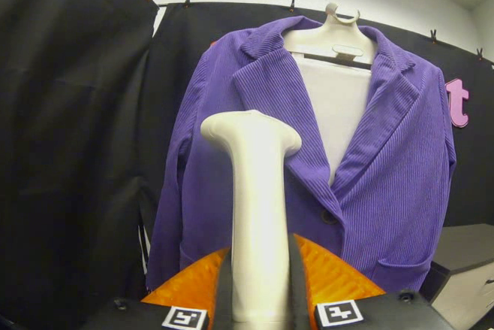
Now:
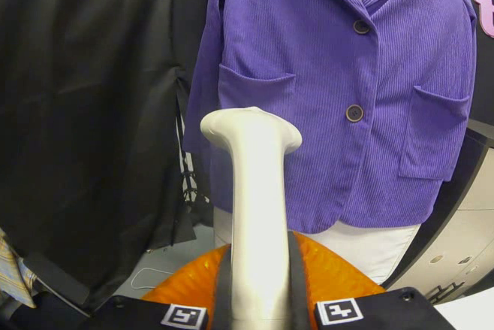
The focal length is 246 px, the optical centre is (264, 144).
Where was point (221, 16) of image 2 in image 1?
[178, 189]
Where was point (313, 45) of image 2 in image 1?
hidden
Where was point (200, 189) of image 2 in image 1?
hidden
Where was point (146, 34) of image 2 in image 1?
[110, 138]
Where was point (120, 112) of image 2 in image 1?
[81, 218]
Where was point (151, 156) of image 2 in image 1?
[112, 261]
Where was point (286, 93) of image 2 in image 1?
hidden
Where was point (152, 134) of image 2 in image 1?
[112, 240]
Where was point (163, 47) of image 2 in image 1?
[126, 152]
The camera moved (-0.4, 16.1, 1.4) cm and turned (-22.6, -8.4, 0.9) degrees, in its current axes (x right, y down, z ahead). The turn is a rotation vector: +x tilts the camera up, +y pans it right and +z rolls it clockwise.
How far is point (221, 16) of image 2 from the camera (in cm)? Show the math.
In image 1: (178, 189)
Lens distortion: too large to triangulate
Depth: about 31.3 cm
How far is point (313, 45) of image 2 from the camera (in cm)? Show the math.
In image 1: hidden, so can't triangulate
Depth: about 29.9 cm
